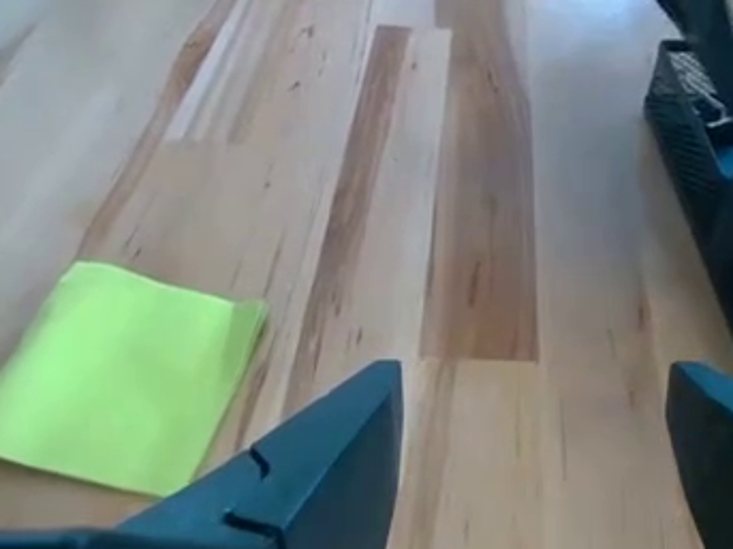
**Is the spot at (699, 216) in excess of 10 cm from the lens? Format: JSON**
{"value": true}

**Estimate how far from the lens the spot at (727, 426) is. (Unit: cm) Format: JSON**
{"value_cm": 8.0}

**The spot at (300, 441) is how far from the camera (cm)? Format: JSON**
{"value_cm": 7.8}

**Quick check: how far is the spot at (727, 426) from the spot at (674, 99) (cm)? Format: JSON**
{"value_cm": 26.4}

